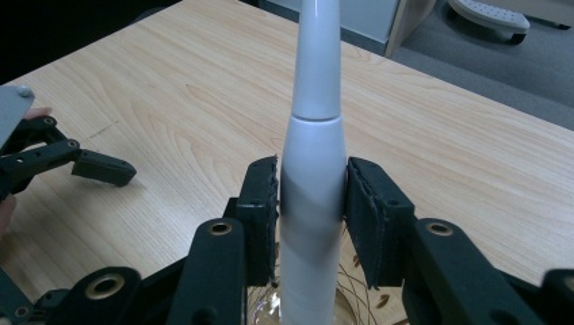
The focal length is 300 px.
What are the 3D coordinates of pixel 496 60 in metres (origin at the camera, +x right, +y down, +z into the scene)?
(0.958, -0.466, 1.334)

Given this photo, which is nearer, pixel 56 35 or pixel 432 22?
pixel 56 35

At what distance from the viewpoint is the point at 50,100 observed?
0.310 m

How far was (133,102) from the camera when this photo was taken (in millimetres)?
307

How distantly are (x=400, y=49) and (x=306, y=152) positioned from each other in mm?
1505

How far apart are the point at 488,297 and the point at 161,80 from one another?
34.8 cm

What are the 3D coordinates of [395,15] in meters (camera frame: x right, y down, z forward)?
(0.456, -0.612, 1.220)

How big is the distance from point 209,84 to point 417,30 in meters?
1.503

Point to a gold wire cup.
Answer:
(359,295)

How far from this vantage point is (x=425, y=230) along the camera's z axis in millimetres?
68

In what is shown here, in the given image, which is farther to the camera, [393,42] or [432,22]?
[432,22]

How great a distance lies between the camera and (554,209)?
234mm

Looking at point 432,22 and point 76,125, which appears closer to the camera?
point 76,125

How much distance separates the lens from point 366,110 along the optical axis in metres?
0.301

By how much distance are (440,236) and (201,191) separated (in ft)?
0.668

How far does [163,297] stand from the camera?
0.065 metres

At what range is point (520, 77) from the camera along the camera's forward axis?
4.130ft

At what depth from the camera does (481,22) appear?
139.4 centimetres
